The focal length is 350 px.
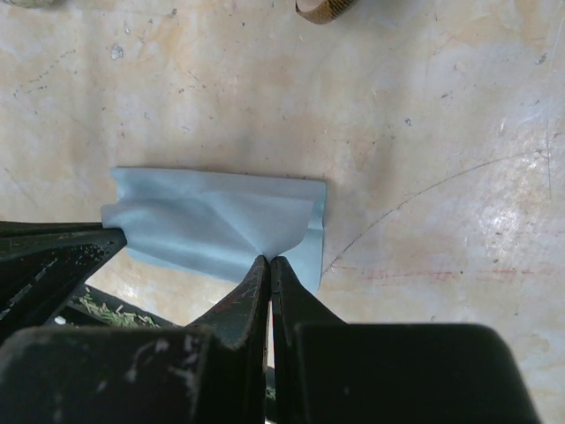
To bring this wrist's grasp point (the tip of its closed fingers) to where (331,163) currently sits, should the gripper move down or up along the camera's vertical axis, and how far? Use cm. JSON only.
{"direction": "up", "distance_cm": 4.5}

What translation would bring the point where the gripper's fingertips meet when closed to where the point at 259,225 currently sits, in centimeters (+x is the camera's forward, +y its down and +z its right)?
(0.8, -1.5, -0.7)

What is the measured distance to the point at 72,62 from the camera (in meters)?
0.208

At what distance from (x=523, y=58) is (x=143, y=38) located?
0.180 meters

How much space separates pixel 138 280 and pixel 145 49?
0.146 metres

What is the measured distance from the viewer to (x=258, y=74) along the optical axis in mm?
168

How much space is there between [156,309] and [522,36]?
0.806 ft

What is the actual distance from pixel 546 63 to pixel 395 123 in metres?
0.056

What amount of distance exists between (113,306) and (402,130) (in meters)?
0.254

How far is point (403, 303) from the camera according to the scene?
171 mm

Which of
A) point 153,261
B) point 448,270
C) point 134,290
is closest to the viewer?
point 448,270

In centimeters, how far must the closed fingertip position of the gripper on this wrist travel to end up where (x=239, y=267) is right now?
2.6

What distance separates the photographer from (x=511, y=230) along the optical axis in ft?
0.476

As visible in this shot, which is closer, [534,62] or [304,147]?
[534,62]

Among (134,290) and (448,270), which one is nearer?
(448,270)

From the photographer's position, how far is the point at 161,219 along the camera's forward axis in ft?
0.598

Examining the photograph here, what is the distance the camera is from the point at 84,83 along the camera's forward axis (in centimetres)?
20.9

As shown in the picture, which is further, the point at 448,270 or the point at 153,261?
the point at 153,261

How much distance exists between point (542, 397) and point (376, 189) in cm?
12.3

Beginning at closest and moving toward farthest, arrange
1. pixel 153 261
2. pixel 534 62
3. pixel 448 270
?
pixel 534 62, pixel 448 270, pixel 153 261

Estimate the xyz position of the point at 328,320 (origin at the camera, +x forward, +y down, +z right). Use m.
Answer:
(0.082, 0.025, 0.011)

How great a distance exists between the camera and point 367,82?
0.151 m

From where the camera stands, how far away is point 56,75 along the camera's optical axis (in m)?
0.216

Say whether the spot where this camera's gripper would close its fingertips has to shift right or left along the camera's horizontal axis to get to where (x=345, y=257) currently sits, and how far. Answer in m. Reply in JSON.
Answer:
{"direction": "right", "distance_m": 0.036}

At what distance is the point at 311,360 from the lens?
32 millimetres

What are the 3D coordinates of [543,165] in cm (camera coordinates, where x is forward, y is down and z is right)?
(13.5, -1.9, 10.3)

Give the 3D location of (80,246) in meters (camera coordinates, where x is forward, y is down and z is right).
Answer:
(0.174, 0.016, -0.102)
